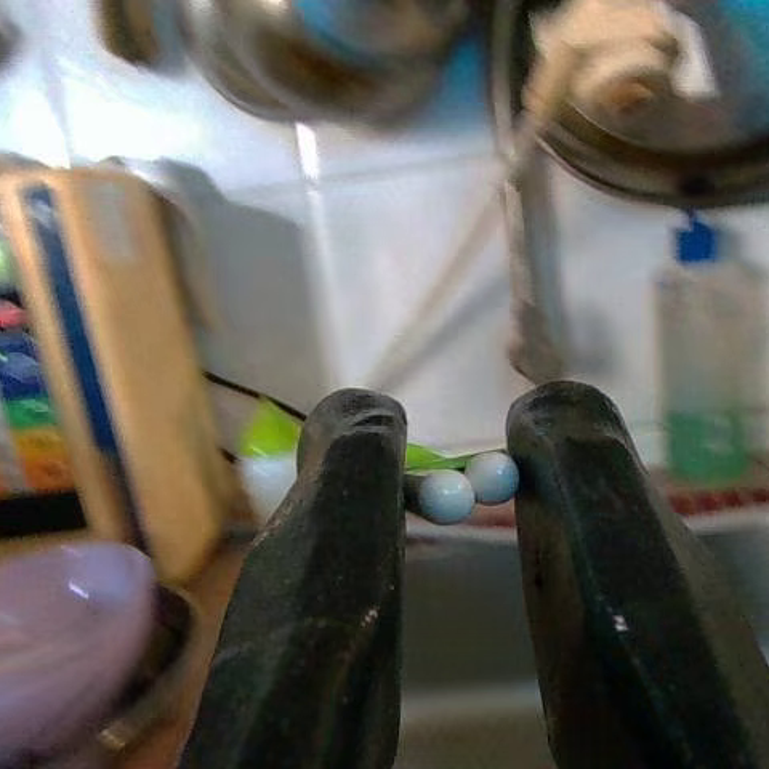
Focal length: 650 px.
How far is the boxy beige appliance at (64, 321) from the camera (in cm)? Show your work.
Actual size ≈ 22.6 cm
Edges: (64, 170), (64, 540)
Size in pixels = 540 - 170 = 370 px
Distance from the camera = focal length · actual size / size in pixels = 650 · 22.6 / 370 = 39.7 cm
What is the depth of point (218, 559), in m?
0.485
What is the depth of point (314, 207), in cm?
52.0
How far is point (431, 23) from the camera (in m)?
0.406
